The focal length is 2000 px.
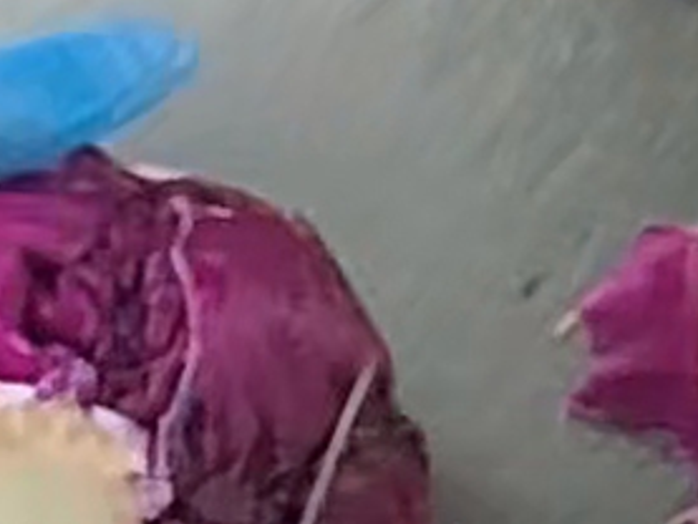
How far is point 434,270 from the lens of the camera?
0.472m

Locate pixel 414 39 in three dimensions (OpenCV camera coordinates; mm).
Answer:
(16, -53, 485)

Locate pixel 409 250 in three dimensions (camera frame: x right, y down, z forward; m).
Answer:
(0.014, -0.003, 0.474)

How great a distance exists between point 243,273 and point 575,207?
0.138 metres

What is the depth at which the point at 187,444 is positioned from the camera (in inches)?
13.15

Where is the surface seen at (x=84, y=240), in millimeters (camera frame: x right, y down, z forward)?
(-44, -3, 349)

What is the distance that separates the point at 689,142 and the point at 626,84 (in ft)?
0.067

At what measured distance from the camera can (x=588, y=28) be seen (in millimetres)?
475

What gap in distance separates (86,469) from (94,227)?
0.148 feet

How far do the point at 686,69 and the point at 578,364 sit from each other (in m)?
0.076

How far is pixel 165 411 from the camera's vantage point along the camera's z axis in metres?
0.332

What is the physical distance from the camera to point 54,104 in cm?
34.8

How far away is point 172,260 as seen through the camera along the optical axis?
1.125 ft

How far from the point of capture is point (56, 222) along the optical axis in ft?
1.147

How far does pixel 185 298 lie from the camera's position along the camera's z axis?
0.340 metres

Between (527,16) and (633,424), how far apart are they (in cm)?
10.2

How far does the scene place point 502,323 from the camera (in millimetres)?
465
